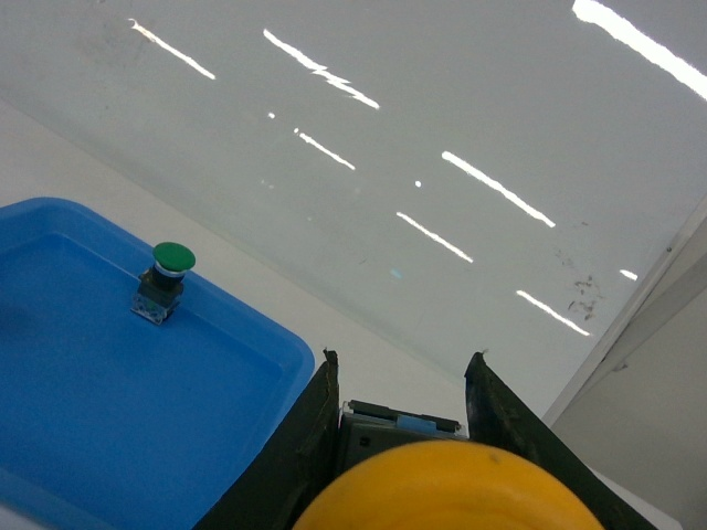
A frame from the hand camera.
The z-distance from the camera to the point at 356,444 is 9.1 cm.
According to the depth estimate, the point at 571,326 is 64.6 cm from the camera.
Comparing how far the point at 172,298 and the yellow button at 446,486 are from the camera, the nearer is the yellow button at 446,486.
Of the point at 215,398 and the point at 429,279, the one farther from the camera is the point at 429,279.
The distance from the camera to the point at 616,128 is 58.1 cm.
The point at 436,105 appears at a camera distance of 58.6 cm.
